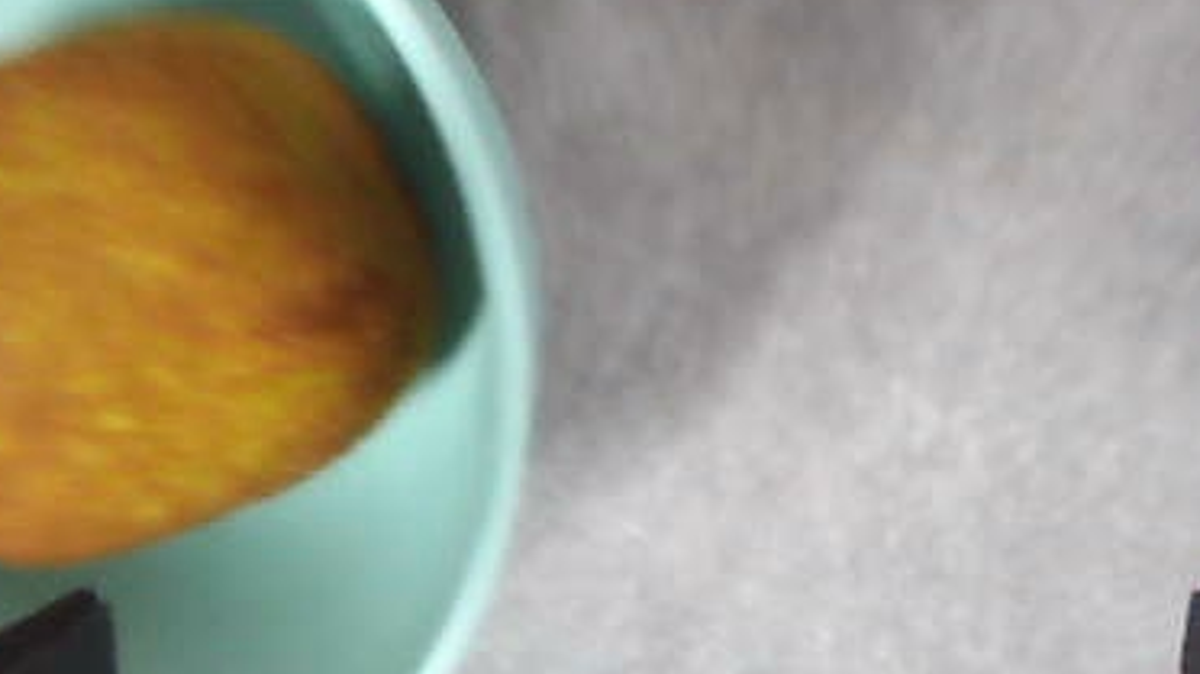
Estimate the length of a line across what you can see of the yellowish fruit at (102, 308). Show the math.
True size ~ 5.3 cm
Opposite edges: (17, 53), (177, 533)
Size in the image = sqrt((177 - 17)**2 + (533 - 53)**2) = 506 px
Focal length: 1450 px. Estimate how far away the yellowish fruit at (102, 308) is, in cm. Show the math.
Distance from the camera = focal length * true size / size in the image = 1450 * 5.3 / 506 = 15.2 cm
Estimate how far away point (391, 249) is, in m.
0.15
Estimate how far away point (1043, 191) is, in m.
0.17
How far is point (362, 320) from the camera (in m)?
0.15
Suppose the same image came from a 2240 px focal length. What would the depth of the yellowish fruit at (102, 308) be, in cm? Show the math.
Distance from the camera = focal length * true size / size in the image = 2240 * 5.3 / 506 = 23.5 cm
